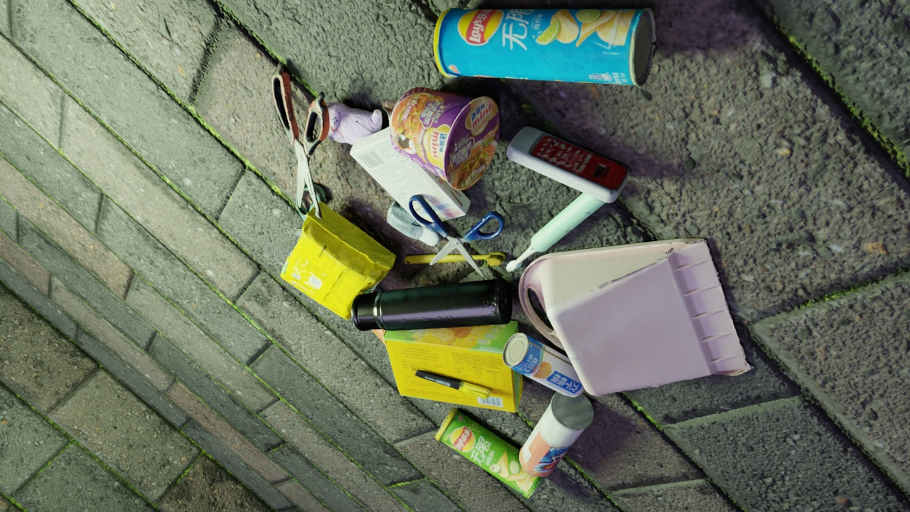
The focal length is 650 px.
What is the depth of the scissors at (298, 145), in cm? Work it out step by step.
Opposite edges: (283, 67), (312, 209)
Actual span across the view ≈ 20.5 cm
Span in the image = sqrt((312 - 283)^2 + (209 - 67)^2) = 145 px
Distance = focal length * actual span / span in the image = 650 * 20.5 / 145 = 91.9 cm
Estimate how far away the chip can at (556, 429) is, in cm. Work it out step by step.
Opposite edges: (581, 394), (532, 475)
Actual span across the view ≈ 16.2 cm
Span in the image = sqrt((581 - 532)^2 + (475 - 394)^2) = 95 px
Distance = focal length * actual span / span in the image = 650 * 16.2 / 95 = 110.8 cm
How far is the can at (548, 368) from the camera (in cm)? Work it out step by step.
Opposite edges: (503, 349), (583, 390)
Actual span across the view ≈ 13.5 cm
Span in the image = sqrt((583 - 503)^2 + (390 - 349)^2) = 90 px
Distance = focal length * actual span / span in the image = 650 * 13.5 / 90 = 97.5 cm
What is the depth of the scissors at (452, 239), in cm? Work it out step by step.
Opposite edges: (408, 208), (503, 229)
Actual span across the view ≈ 13.5 cm
Span in the image = sqrt((503 - 408)^2 + (229 - 208)^2) = 97 px
Distance = focal length * actual span / span in the image = 650 * 13.5 / 97 = 90.5 cm
